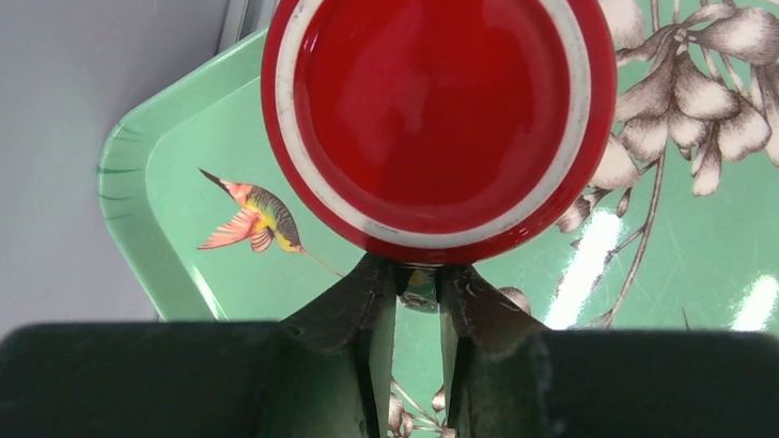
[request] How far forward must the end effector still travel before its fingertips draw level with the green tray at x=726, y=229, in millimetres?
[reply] 20 millimetres
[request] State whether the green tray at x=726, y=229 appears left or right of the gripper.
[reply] right
